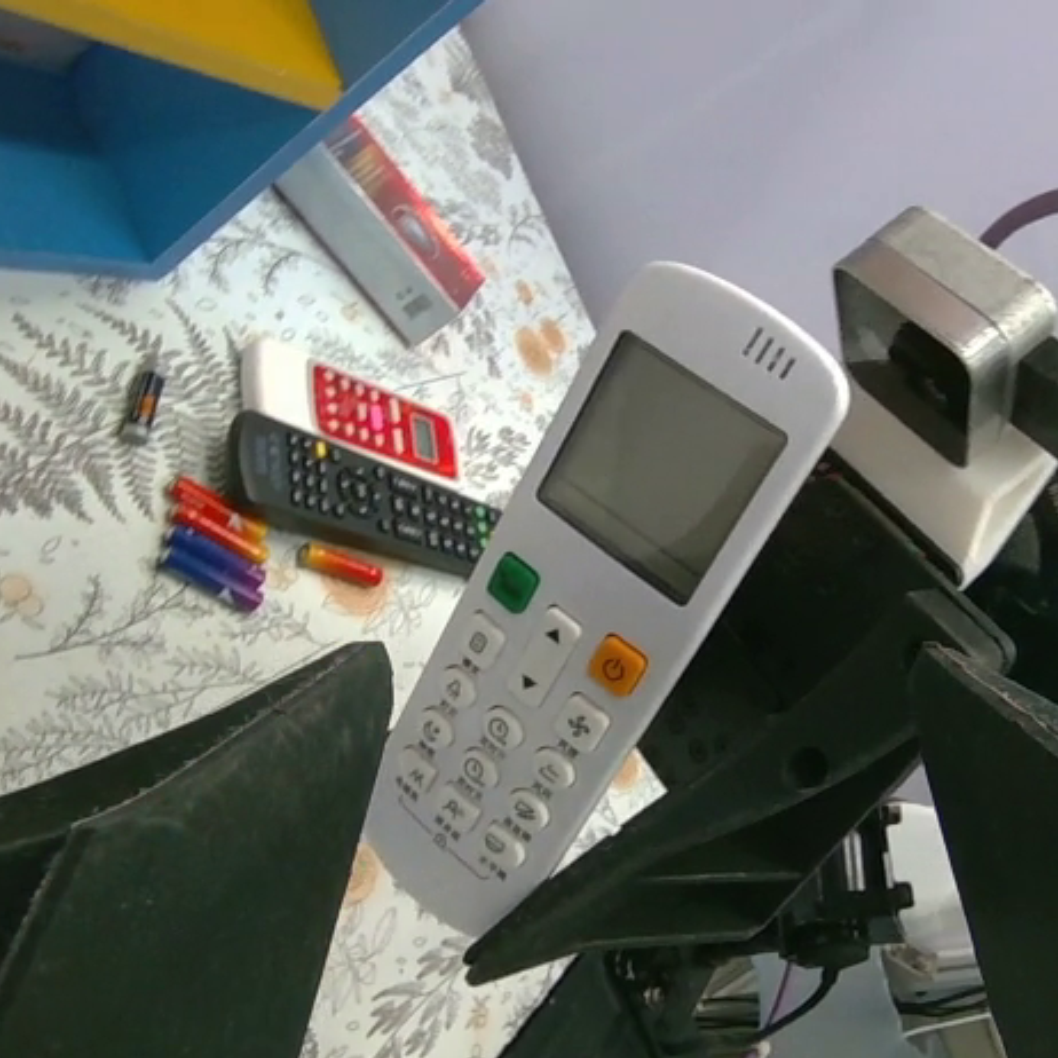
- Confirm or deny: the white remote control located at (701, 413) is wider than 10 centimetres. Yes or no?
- no
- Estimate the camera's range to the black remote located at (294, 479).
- Estimated at 39.9 centimetres.
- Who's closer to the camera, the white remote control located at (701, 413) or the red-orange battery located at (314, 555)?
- Going with the white remote control.
